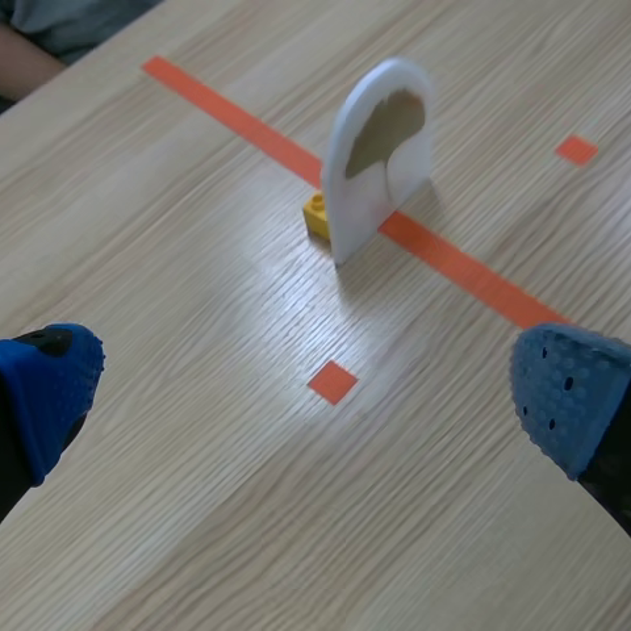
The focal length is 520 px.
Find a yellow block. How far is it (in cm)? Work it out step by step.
Pixel: (312, 220)
Edges: (312, 196), (318, 236)
Apparent span = √((318 - 312)² + (236 - 196)²) = 40 px
Actual span ≈ 2.6 cm
Distance = focal length · actual span / apparent span = 520 · 2.6 / 40 = 33.8 cm
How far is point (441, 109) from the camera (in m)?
0.360
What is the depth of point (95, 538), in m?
0.270
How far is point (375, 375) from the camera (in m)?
0.280
